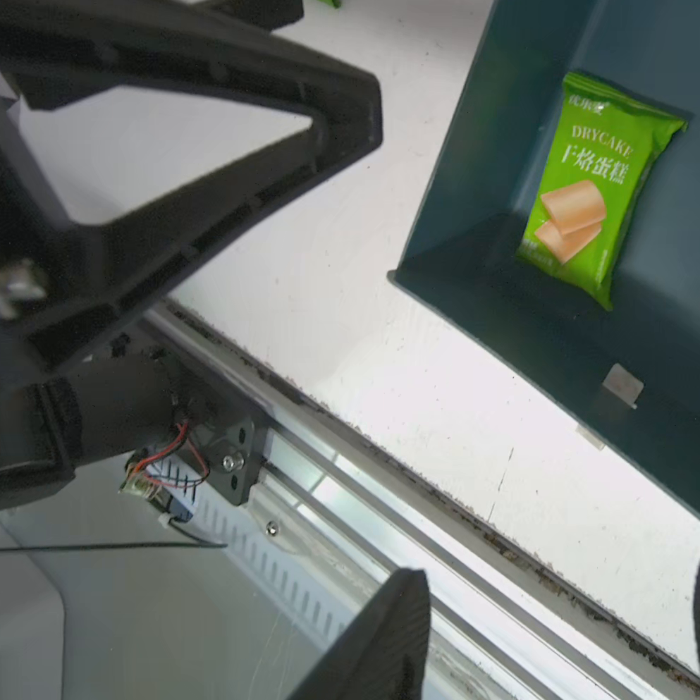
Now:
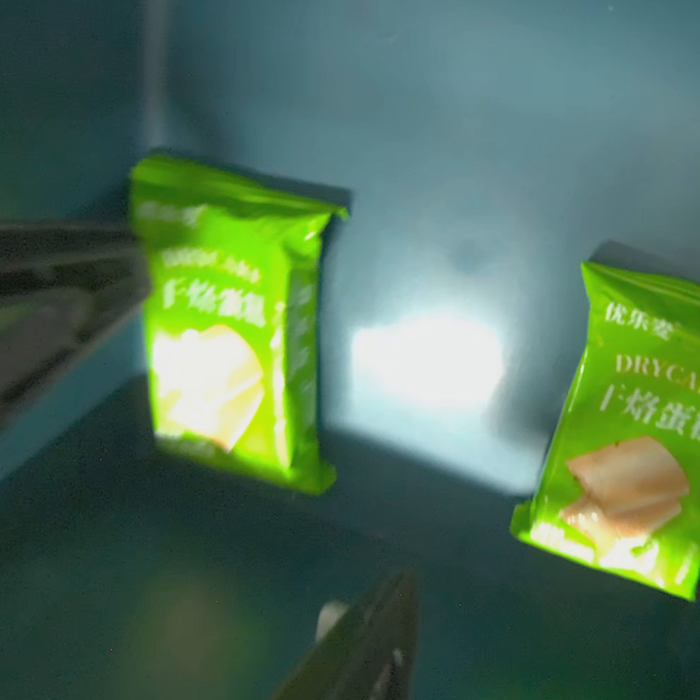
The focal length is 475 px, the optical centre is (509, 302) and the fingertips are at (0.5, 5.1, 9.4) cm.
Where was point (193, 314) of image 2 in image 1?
[575, 169]
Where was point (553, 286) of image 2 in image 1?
out of view
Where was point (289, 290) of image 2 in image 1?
[644, 165]
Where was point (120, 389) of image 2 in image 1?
[494, 216]
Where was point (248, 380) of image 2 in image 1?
[594, 219]
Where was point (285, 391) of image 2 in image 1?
[616, 231]
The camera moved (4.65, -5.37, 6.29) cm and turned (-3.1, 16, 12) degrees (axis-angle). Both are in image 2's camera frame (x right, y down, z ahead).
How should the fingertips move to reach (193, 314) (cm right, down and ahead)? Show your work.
Same point in image 1: (575, 169)
Lens distortion: small
With the camera's turn undone = (575, 169) rotated by (3.1, -16, -12) degrees = (410, 143)
Disparity in x = 410 - 193 = 217 px
Pixels from centre = 410 - 509 = -99 px
Depth = (focal length · move right - pixels from centre · move ahead) / disparity = (475 · 4.65 - (-99) · 6.29) / 217 = (2208.75 - (-622.71)) / 217 = 2831.46 / 217 = 13.0 cm
Right of the camera = (x - centre x) · depth / focal length = (193 - 509) · 13.0 / 475 = -8.6 cm
Down from the camera = (y - centre y) · depth / focal length = (314 - 302) · 13.0 / 475 = 0.3 cm
Offset = (right, down, depth) - fingertips = (-8.6, 0.3, 13.0) - (0.5, 5.1, 9.4) = (-9.1, -4.8, 3.6) cm
Between the fingers? no
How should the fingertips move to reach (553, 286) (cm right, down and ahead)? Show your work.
Same point in image 1: out of view, so can't triangulate
Estimated depth ≈ 12.9 cm
Right of the camera = (x - centre x) · depth / focal length = (553 - 509) · 12.9 / 475 = 1.2 cm
Down from the camera = (y - centre y) · depth / focal length = (286 - 302) · 12.9 / 475 = -0.4 cm
Offset = (right, down, depth) - fingertips = (1.2, -0.4, 12.9) - (0.5, 5.1, 9.4) = (0.7, -5.5, 3.5) cm
Between the fingers? no
